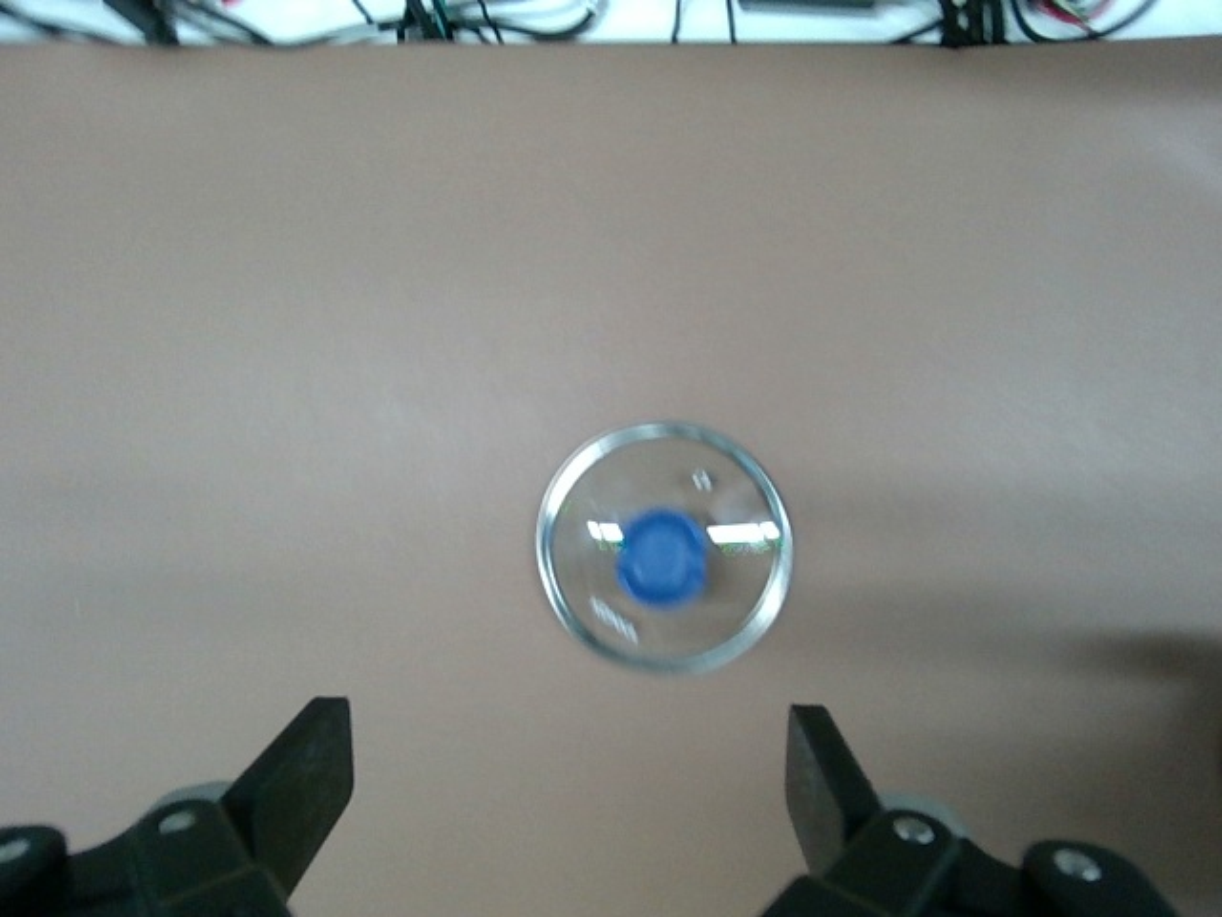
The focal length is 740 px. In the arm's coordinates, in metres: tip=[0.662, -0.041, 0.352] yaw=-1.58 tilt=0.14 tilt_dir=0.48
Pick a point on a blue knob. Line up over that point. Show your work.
Blue knob: pixel (659, 568)
Spot straight below the gripper: (633, 583)
Offset right in the picture: about 0.017 m
Offset up in the picture: about 0.009 m
Picture right, in the arm's axes = (cos(yaw), sin(yaw)) = (cos(-1.58), sin(-1.58)) = (-0.009, -1.000)
Picture up, in the arm's axes = (-sin(yaw), cos(yaw)) = (1.000, -0.009)
Move = offset right * picture right + offset up * picture up = 0.017 * (-0.009, -1.000) + 0.009 * (1.000, -0.009) = (0.009, -0.017) m
New position = tip + move = (0.662, -0.041) + (0.009, -0.017) = (0.671, -0.058) m
Distance to move = sqrt(0.009^2 + (-0.017)^2) = 0.019 m
Lined up to begin with (within 0.02 m)? 0.019 < 0.02, so yes
